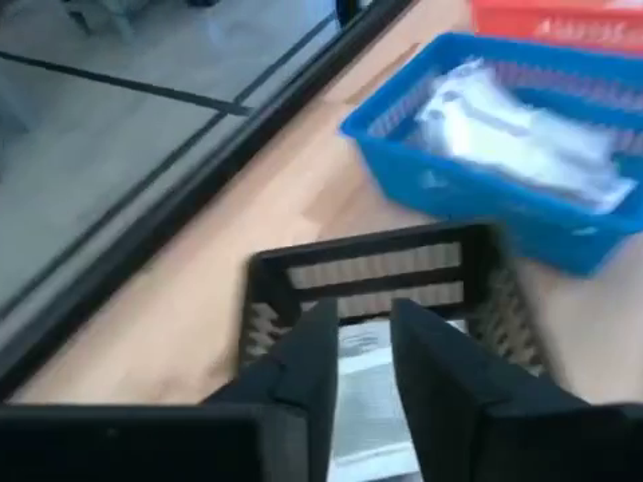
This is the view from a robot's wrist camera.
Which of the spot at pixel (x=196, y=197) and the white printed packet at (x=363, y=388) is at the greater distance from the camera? the spot at pixel (x=196, y=197)
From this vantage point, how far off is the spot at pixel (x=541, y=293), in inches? approximately 8.4 inches
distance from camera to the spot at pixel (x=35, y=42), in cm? approximately 359.2 centimeters
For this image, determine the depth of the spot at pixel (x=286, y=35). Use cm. approximately 257.0 centimeters
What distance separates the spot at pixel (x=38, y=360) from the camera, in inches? approximately 10.4 inches
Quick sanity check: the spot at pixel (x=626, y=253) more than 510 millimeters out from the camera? no
